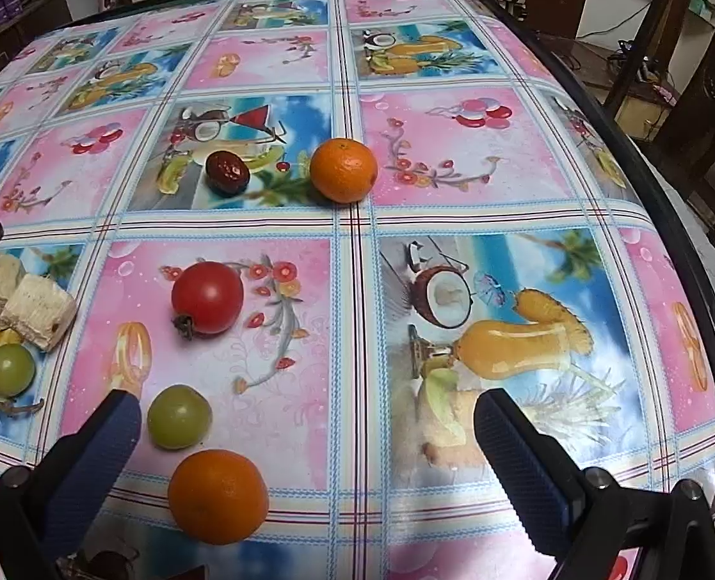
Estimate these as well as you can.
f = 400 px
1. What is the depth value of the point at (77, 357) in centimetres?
15.3 centimetres
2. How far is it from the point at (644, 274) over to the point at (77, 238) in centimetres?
33.2 centimetres
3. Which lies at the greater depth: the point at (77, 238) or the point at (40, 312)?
the point at (77, 238)
